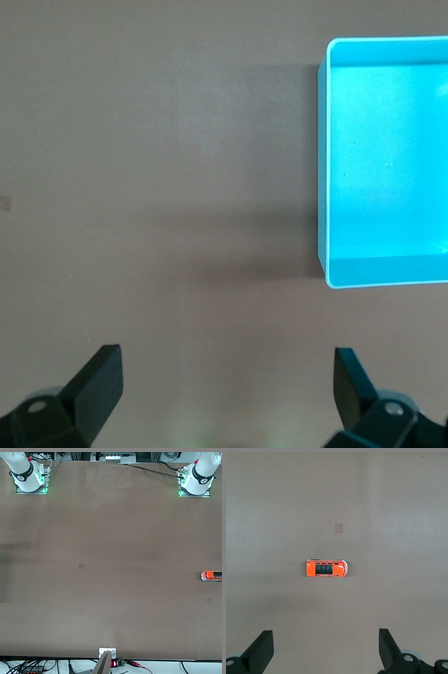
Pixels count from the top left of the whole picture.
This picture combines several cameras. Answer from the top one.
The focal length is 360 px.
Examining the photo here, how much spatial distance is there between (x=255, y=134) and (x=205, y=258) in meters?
0.214

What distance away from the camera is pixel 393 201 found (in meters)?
0.556

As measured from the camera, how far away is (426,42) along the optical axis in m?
0.431

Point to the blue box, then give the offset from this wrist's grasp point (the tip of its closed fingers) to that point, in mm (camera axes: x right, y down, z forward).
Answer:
[416, 157], offset (297, -164, 377)

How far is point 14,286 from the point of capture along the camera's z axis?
622mm

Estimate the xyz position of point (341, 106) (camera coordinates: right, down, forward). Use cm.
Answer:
(17.8, -17.8, 53.4)

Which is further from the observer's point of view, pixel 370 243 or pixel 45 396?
pixel 370 243

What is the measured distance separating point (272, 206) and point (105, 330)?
0.351 metres

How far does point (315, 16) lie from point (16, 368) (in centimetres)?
75.2

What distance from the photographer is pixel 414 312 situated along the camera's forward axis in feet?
1.940

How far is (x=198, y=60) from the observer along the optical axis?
53.4cm

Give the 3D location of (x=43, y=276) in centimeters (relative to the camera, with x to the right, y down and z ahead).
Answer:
(-29.5, 8.6, 61.6)

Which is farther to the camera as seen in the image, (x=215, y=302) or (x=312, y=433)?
(x=312, y=433)

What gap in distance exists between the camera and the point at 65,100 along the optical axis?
0.557 metres

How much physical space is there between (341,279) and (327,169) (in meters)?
0.160

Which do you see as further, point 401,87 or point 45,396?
point 401,87

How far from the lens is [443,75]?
51.4 centimetres

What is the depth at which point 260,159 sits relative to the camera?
1.825 ft
